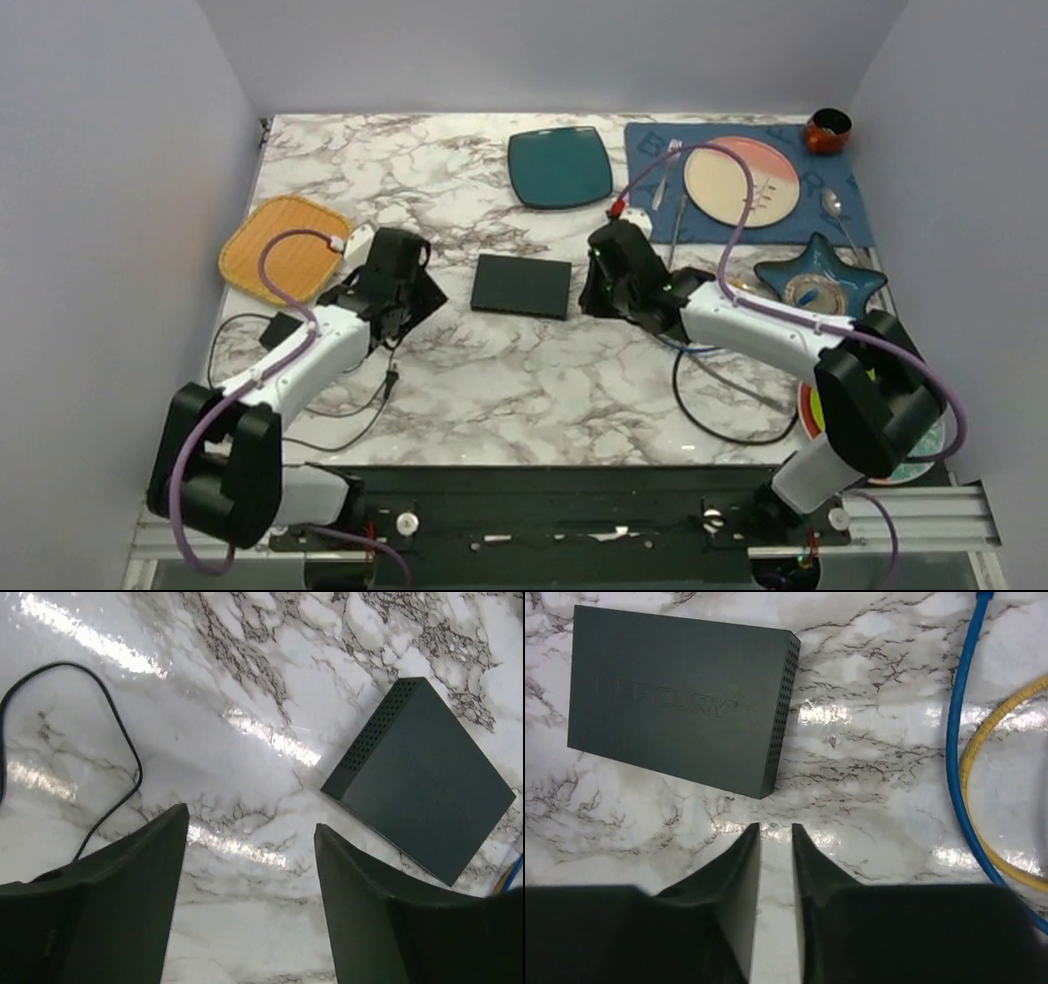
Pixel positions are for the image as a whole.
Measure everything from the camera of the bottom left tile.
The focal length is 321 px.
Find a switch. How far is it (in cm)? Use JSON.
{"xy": [425, 779], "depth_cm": 23.3}
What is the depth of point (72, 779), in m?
0.172
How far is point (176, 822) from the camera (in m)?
0.144
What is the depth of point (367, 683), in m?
0.222
